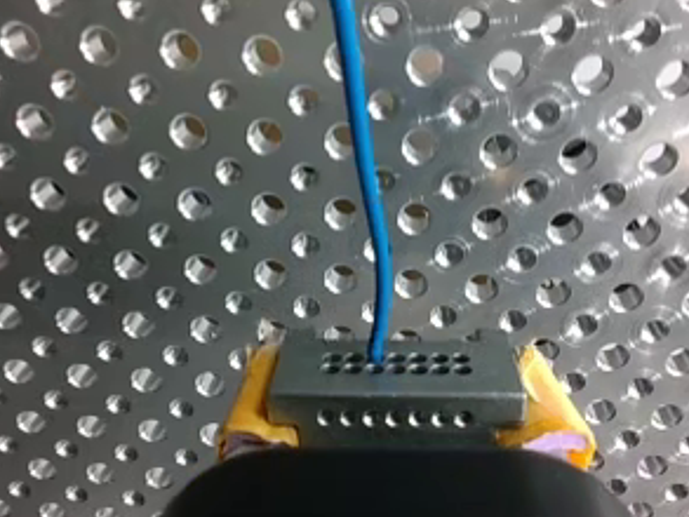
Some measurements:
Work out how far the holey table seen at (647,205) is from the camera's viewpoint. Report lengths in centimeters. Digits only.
18.3

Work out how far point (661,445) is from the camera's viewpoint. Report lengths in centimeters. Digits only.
21.7

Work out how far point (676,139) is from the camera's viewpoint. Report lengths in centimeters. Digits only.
17.4

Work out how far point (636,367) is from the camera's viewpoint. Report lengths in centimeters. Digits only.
20.5

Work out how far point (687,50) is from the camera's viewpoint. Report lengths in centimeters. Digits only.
16.5

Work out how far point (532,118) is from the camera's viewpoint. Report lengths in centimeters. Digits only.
17.6

